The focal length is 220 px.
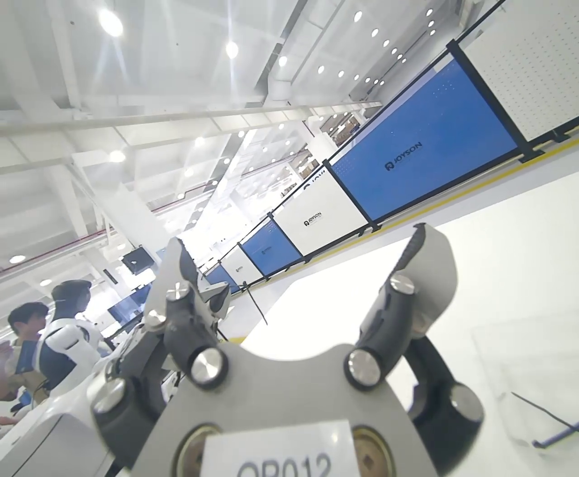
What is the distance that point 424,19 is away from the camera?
5.448 meters

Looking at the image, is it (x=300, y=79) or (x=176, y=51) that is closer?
(x=176, y=51)

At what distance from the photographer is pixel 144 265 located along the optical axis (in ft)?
12.752

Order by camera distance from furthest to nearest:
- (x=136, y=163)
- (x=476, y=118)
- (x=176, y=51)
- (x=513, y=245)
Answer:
(x=136, y=163)
(x=176, y=51)
(x=476, y=118)
(x=513, y=245)

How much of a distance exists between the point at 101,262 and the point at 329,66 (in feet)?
25.508

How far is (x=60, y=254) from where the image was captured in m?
4.241

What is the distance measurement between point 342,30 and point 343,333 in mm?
7062

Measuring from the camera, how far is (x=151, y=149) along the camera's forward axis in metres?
3.975

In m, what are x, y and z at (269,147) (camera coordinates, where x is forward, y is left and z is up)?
(6.419, 0.696, 2.577)

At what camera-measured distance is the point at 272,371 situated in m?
0.056

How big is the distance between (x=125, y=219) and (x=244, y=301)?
8.744 ft

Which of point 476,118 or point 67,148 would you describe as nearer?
point 476,118

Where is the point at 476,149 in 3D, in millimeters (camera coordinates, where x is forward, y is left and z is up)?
(1771, -1602, 695)

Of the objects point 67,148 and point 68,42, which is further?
point 67,148

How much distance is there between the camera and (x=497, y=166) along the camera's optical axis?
1759mm

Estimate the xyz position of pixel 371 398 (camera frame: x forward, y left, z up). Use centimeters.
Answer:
(5.0, -2.0, -4.2)

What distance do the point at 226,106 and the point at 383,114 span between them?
4.095 metres

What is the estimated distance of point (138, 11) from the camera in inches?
107.23

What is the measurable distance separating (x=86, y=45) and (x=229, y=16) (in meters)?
2.227

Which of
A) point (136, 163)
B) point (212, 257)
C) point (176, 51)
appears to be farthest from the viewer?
point (212, 257)

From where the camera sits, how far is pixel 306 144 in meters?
6.399

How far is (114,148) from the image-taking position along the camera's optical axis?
3.343m

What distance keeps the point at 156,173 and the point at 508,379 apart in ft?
18.636
